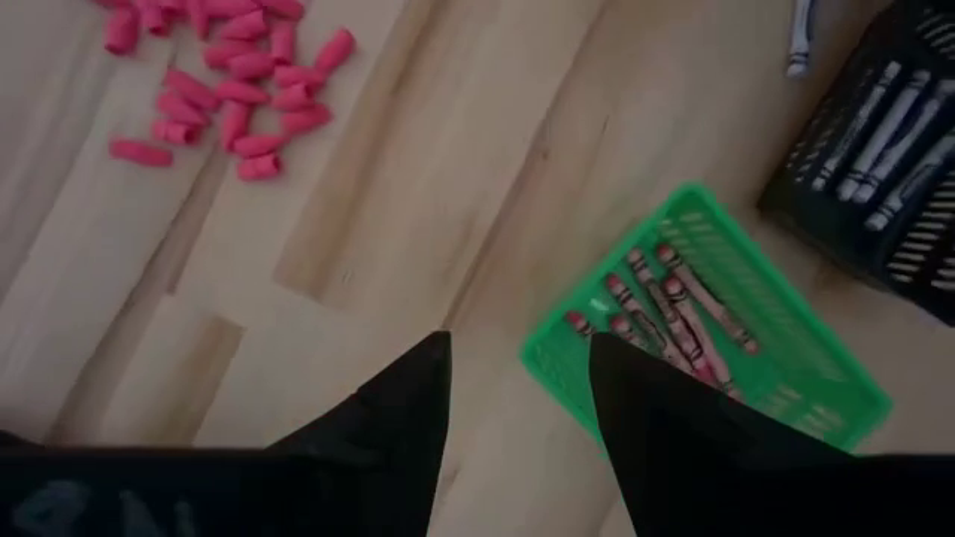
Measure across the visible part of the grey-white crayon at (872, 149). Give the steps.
Real size ≈ 8.5 cm
Edges: (840, 198), (925, 70)
Size in the image = √((925 − 840)² + (198 − 70)²) = 154 px
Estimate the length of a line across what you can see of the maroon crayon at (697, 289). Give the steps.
Real size ≈ 8.5 cm
Edges: (658, 245), (755, 352)
Size in the image = √((755 − 658)² + (352 − 245)²) = 144 px
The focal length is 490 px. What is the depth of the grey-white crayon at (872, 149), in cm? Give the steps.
Distance = focal length × real size / size in the image = 490 × 8.5 / 154 = 27.0 cm
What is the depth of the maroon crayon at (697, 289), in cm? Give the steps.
Distance = focal length × real size / size in the image = 490 × 8.5 / 144 = 28.9 cm
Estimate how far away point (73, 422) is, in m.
0.25
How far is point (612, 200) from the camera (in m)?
0.27
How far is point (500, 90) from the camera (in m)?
0.26
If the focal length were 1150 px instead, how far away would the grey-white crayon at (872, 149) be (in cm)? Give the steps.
Distance = focal length × real size / size in the image = 1150 × 8.5 / 154 = 63.5 cm
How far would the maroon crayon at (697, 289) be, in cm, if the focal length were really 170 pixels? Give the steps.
Distance = focal length × real size / size in the image = 170 × 8.5 / 144 = 10.0 cm
